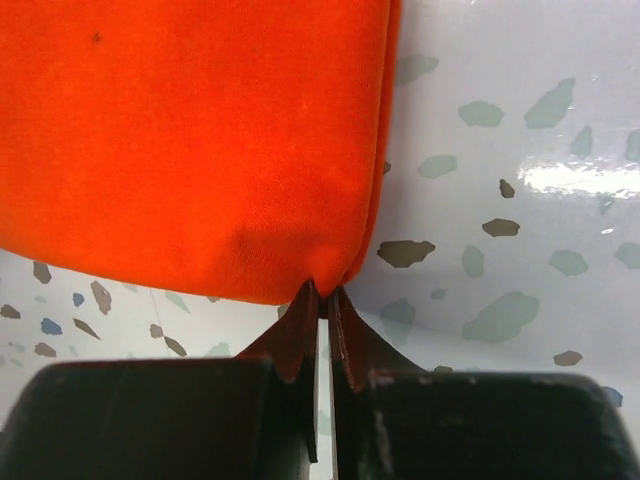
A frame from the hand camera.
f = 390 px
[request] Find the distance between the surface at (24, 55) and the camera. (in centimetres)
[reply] 13.3
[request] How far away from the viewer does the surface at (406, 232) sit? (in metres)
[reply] 0.131
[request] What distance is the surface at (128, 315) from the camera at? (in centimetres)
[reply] 20.0
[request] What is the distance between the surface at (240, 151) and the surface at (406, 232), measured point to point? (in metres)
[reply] 0.060
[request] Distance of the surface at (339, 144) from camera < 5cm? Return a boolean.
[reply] False
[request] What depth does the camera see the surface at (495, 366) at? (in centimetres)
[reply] 3.4
